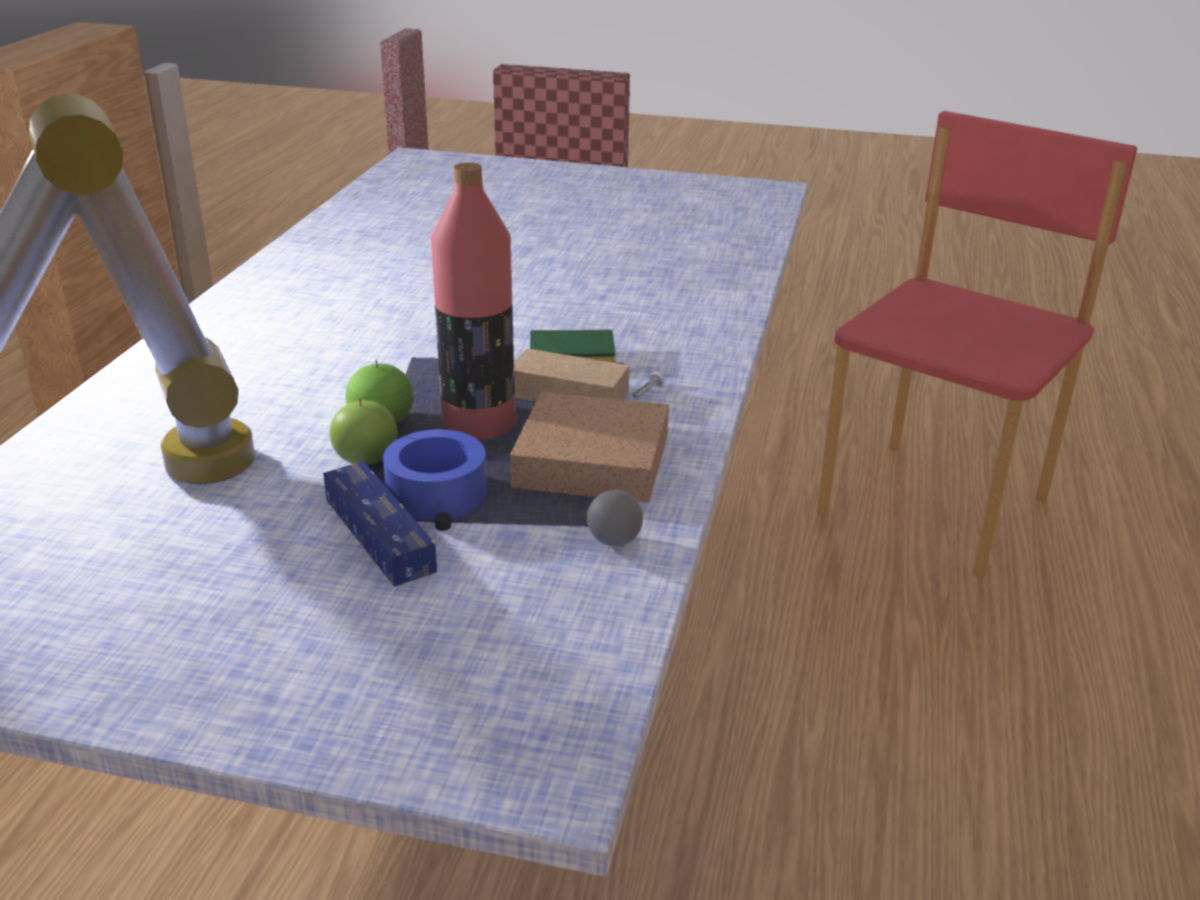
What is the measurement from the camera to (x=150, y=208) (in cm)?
293.5

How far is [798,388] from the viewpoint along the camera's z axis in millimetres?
3346

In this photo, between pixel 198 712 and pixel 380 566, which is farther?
pixel 380 566

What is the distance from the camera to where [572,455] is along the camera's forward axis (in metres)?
1.299

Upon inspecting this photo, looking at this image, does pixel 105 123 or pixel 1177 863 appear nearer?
pixel 105 123

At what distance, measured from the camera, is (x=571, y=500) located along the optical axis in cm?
130.1

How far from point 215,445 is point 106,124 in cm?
36.1

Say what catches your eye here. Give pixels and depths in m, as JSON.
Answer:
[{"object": "ball", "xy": [615, 518], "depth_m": 1.193}]

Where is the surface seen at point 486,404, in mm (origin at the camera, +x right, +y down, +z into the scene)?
(-131, -52, 1390)

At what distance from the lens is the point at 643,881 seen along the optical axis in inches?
74.81

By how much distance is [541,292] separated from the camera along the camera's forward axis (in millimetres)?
1784

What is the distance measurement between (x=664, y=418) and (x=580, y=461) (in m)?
0.135

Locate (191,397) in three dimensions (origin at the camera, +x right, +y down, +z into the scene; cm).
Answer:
(-42.9, -5.5, 126.9)

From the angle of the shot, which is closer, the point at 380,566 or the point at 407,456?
the point at 380,566

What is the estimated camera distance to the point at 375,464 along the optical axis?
1359 mm

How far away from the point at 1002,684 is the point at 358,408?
150.8 centimetres

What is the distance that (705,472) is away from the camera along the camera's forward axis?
53.32 inches

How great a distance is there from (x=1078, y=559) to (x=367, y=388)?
1.866m
